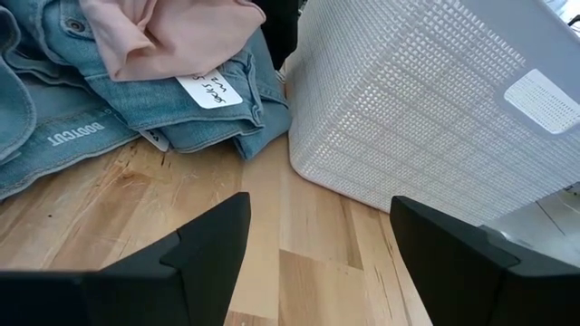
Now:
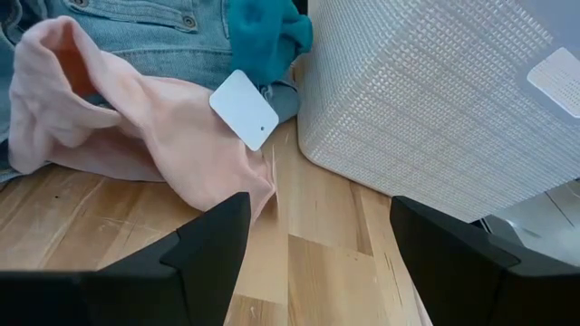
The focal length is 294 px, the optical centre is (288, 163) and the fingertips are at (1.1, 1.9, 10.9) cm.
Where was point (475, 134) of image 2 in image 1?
[459, 149]
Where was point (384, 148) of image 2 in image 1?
[373, 163]
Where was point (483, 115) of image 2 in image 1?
[466, 131]
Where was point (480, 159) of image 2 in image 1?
[466, 173]
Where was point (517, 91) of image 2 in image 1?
[496, 108]
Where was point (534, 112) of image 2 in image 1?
[513, 128]
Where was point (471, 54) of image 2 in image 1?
[451, 75]
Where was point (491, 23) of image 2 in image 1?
[468, 47]
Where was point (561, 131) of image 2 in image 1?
[540, 146]
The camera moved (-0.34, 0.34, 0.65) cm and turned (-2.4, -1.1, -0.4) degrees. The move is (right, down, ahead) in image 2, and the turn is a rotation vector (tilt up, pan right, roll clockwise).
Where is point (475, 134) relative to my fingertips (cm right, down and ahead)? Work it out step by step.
Same point in image 1: (459, 149)
Lens distortion: small
Corrected for the turn = (459, 149) rotated by (2.4, 1.1, 0.4) degrees = (467, 138)
Shift in x = 467 - 475 = -8 px, too small to triangulate
Depth ≈ 25.7 cm
Right of the camera ≈ 16.5 cm
Down from the camera ≈ -2.6 cm
Offset = (right, down, depth) - fingertips = (16.5, -2.6, 25.7) - (1.1, 1.9, 10.9) = (15.4, -4.5, 14.8) cm
Is that point where the fingertips would close? no
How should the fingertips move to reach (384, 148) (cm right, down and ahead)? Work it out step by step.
Same point in image 1: (373, 163)
Lens distortion: small
Corrected for the turn = (373, 163) rotated by (2.4, 1.1, 0.4) degrees = (379, 151)
Shift in x = 379 - 384 = -5 px, too small to triangulate
Depth ≈ 27.9 cm
Right of the camera = (x - centre x) * depth / focal length = (384 - 288) * 27.9 / 294 = 9.1 cm
Down from the camera = (y - centre y) * depth / focal length = (148 - 163) * 27.9 / 294 = -1.4 cm
Offset = (right, down, depth) - fingertips = (9.1, -1.4, 27.9) - (1.1, 1.9, 10.9) = (8.0, -3.3, 17.0) cm
Is that point where the fingertips would close? no
